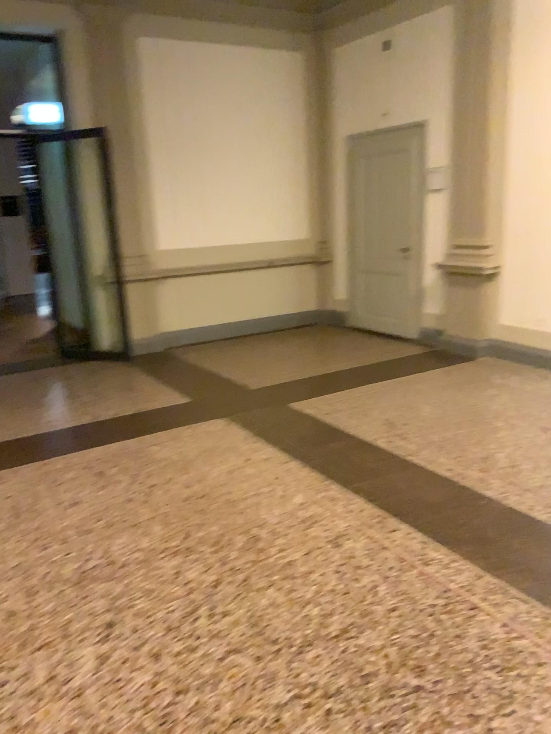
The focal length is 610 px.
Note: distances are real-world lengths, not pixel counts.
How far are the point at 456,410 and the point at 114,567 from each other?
2.72 metres

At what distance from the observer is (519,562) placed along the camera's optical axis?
2.53 meters

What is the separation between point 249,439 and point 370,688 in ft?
7.16

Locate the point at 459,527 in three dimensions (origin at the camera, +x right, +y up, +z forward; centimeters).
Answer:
(85, -78, 281)

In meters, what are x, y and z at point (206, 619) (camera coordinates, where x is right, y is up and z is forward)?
(-0.25, -0.97, 2.27)

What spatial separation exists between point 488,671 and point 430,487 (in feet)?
4.28

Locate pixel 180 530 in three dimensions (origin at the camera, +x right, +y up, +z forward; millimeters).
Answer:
(-443, -814, 2898)

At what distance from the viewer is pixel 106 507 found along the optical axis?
3.16 m

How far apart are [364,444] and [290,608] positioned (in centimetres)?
166

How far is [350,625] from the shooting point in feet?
7.23

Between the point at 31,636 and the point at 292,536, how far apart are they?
3.77 feet

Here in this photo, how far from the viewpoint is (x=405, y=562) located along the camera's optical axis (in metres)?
2.57

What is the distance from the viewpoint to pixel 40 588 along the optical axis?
8.20 ft

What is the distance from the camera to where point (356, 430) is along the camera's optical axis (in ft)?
13.4

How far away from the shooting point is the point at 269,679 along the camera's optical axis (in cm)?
197

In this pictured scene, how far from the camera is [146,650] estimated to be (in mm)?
2121

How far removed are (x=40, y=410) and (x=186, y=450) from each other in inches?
59.5

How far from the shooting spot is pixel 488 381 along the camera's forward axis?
16.3 feet
